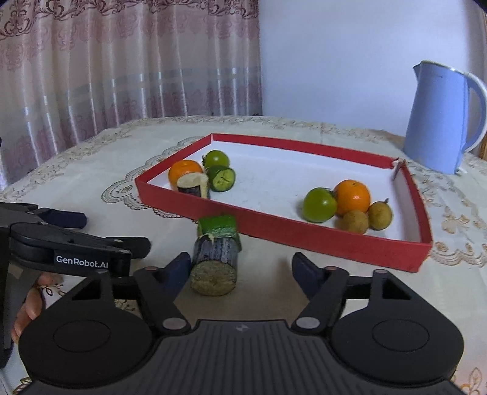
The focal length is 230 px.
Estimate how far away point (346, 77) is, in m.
0.87
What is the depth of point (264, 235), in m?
0.20
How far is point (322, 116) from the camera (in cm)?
105.0
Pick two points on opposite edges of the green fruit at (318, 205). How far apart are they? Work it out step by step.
Actual size ≈ 3.4 cm
Edge pixels: (302, 203), (337, 208)
Size in the image = sqrt((337 - 302)^2 + (208 - 203)^2) = 35 px
